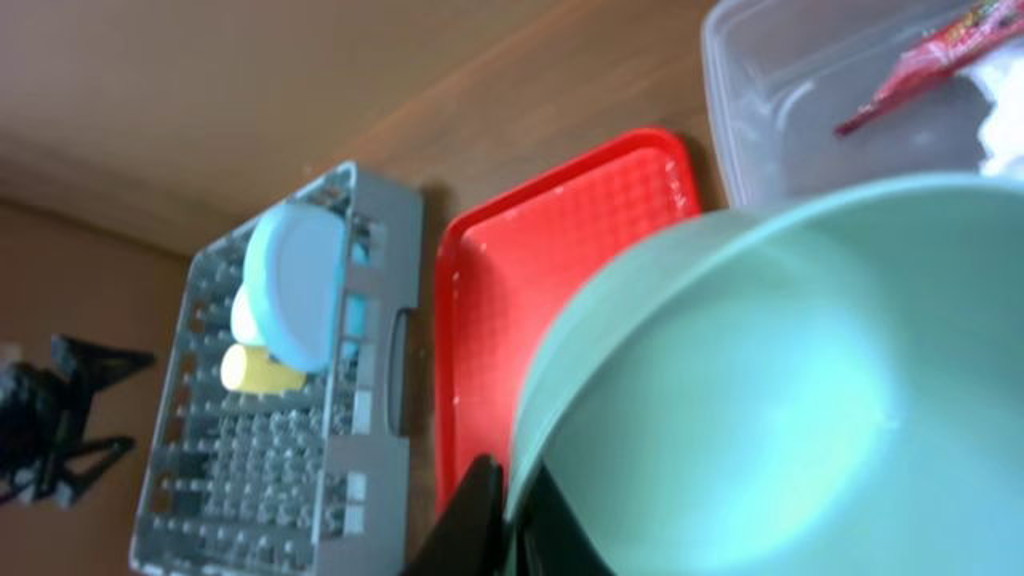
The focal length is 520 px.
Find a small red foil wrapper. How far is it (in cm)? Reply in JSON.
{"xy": [936, 61], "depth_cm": 31.8}
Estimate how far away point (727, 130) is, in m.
0.319
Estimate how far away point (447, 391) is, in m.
0.542
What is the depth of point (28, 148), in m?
0.789
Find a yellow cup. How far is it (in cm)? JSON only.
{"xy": [253, 375], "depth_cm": 62.9}
